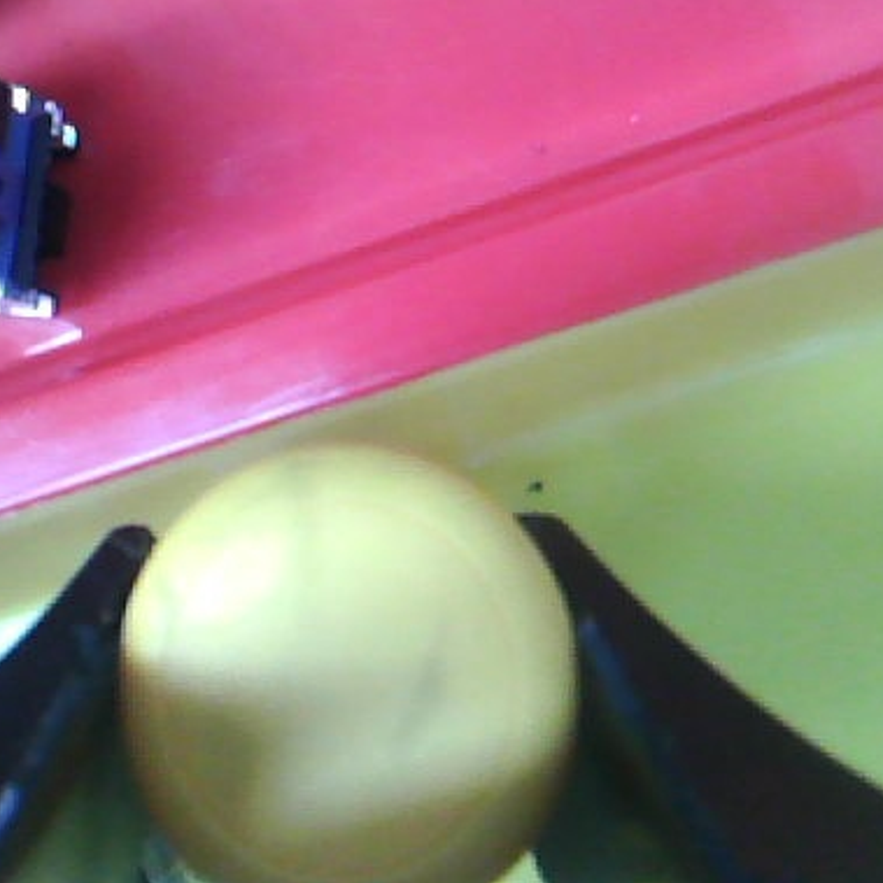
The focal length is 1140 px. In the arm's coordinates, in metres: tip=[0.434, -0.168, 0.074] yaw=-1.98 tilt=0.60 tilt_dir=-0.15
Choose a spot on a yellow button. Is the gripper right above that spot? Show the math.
Yellow button: pixel (348, 688)
Going straight down, the gripper lands at: (357, 613)
Gap right in the picture ~ 0.005 m
Gap up in the picture ~ -0.003 m
Picture right, in the arm's axes = (cos(yaw), sin(yaw)) = (cos(-1.98), sin(-1.98)) = (-0.398, -0.917)
Picture up, in the arm's axes = (-sin(yaw), cos(yaw)) = (0.917, -0.398)
Move = gap right * picture right + gap up * picture up = 0.005 * (-0.398, -0.917) + (-0.003) * (0.917, -0.398) = (-0.005, -0.003) m
Target = tip + move = (0.434, -0.168) + (-0.005, -0.003) = (0.429, -0.171) m
Length of the move = sqrt((-0.005)**2 + (-0.003)**2) = 0.006 m
Lined up (within 0.02 m)? 0.006 < 0.02, so yes
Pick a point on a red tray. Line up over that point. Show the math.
Red tray: pixel (520, 24)
Going straight down, the gripper lands at: (357, 613)
Gap right in the picture ~ 0.019 m
Gap up in the picture ~ 0.087 m
Picture right, in the arm's axes = (cos(yaw), sin(yaw)) = (cos(-1.98), sin(-1.98)) = (-0.398, -0.917)
Picture up, in the arm's axes = (-sin(yaw), cos(yaw)) = (0.917, -0.398)
Move = gap right * picture right + gap up * picture up = 0.019 * (-0.398, -0.917) + 0.087 * (0.917, -0.398) = (0.072, -0.052) m
Target = tip + move = (0.434, -0.168) + (0.072, -0.052) = (0.506, -0.220) m
Length of the move = sqrt(0.072**2 + (-0.052)**2) = 0.089 m
Lined up before moving (within 0.02 m)? 0.089 >= 0.02, so no
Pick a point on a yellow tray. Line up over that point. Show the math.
Yellow tray: pixel (804, 464)
Going straight down, the gripper lands at: (357, 613)
Gap right in the picture ~ 0.056 m
Gap up in the picture ~ 0.018 m
Picture right, in the arm's axes = (cos(yaw), sin(yaw)) = (cos(-1.98), sin(-1.98)) = (-0.398, -0.917)
Picture up, in the arm's axes = (-sin(yaw), cos(yaw)) = (0.917, -0.398)
Move = gap right * picture right + gap up * picture up = 0.056 * (-0.398, -0.917) + 0.018 * (0.917, -0.398) = (-0.006, -0.059) m
Target = tip + move = (0.434, -0.168) + (-0.006, -0.059) = (0.428, -0.227) m
Length of the move = sqrt((-0.006)**2 + (-0.059)**2) = 0.059 m
Lined up before moving (within 0.02 m)? 0.059 >= 0.02, so no
